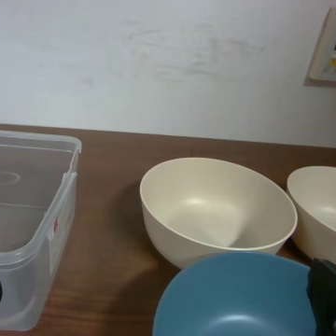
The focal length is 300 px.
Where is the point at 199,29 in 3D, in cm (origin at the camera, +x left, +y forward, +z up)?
(-5.4, 53.4, 24.3)

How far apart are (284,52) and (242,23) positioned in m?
0.096

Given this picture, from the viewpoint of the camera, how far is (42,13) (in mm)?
506

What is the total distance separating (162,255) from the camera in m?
0.314

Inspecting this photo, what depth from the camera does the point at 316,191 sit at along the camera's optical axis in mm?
431

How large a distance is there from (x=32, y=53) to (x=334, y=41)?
54.3 cm

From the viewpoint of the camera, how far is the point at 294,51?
56.4 cm

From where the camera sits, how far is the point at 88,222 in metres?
0.364

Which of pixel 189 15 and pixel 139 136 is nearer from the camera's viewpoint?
pixel 189 15

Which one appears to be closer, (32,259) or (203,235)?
(32,259)

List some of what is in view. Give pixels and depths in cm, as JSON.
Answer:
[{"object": "blue bowl", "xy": [242, 298], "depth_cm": 27.2}]

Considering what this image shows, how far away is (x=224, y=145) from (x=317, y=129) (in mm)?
203

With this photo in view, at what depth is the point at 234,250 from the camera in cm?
26.0

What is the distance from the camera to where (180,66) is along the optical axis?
56.4 centimetres

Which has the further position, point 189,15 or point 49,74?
point 49,74

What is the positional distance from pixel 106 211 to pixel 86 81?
29.7 centimetres

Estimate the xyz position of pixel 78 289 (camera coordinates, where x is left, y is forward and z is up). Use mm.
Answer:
(86, 281, -115)

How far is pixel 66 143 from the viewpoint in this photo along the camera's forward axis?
1.078 feet
